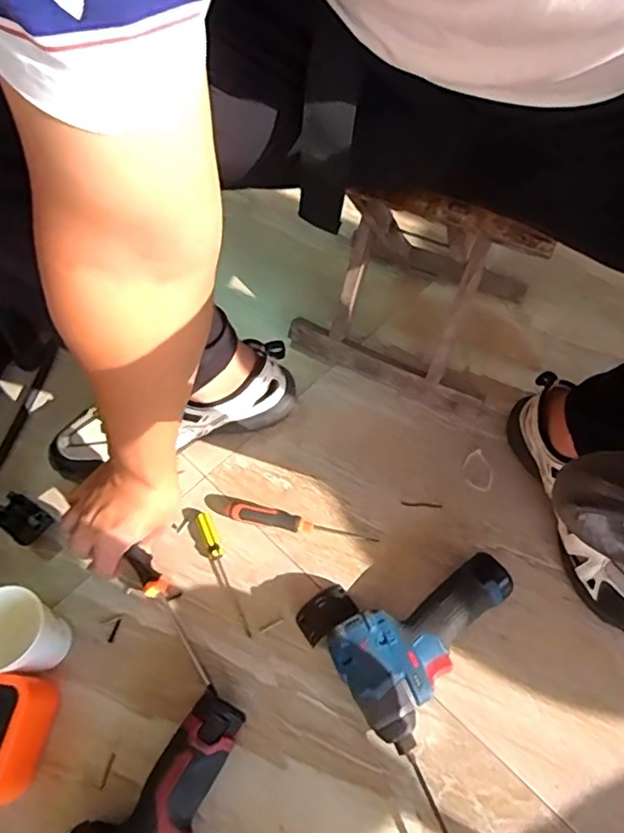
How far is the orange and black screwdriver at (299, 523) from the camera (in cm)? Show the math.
Opposite edges: (226, 508), (377, 539)
Real size across the view ≈ 17.1 cm
Size in the image = √((377 − 226)² + (539 − 508)²) = 154 px
Focal length ≈ 560 px
Distance from the camera = focal length × real size ÷ size in the image = 560 × 17.1 ÷ 154 = 62.2 cm
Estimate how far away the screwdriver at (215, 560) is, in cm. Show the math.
Opposite edges: (203, 511), (249, 638)
Real size across the view ≈ 14.4 cm
Size in the image = √((249 − 203)² + (638 − 511)²) = 135 px
Distance from the camera = focal length × real size ÷ size in the image = 560 × 14.4 ÷ 135 = 59.7 cm
